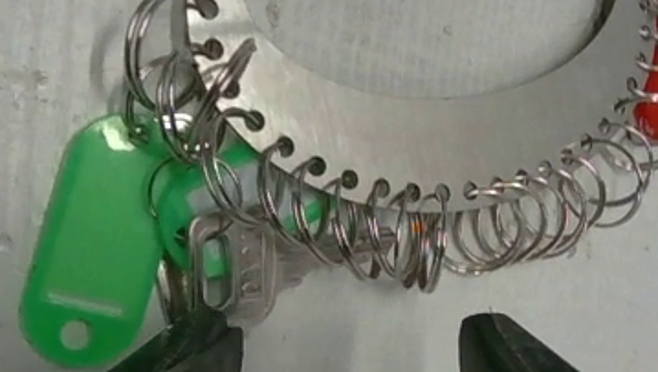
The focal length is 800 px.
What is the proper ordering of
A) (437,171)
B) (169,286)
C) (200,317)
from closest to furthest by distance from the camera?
(200,317) < (169,286) < (437,171)

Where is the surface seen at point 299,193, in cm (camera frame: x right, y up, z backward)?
(-0.6, -0.2, -16.8)

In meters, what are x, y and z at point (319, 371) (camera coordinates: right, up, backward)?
(-0.002, -0.041, -0.176)

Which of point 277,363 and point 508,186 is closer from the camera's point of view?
point 277,363

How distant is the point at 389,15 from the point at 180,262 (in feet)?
0.246

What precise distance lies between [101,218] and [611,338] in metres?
0.145

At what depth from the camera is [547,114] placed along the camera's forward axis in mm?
198

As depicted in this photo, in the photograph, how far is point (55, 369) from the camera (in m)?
0.150

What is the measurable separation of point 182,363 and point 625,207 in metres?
0.154

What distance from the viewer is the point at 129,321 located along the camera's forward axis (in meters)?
0.154

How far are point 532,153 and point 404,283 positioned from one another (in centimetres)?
4.7

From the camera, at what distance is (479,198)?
0.627 feet

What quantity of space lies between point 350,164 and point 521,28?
0.216ft

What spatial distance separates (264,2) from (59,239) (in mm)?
65

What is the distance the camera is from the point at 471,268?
0.195m

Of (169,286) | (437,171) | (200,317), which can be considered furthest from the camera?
(437,171)

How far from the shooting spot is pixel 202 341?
0.409 ft

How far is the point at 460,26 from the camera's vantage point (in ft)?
0.642

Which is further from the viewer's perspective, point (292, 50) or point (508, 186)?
point (508, 186)

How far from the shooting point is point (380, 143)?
0.175 metres

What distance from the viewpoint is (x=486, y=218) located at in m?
0.196

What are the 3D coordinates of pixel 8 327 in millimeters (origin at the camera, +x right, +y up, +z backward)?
(-59, -26, -147)

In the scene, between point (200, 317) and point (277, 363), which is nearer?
point (200, 317)
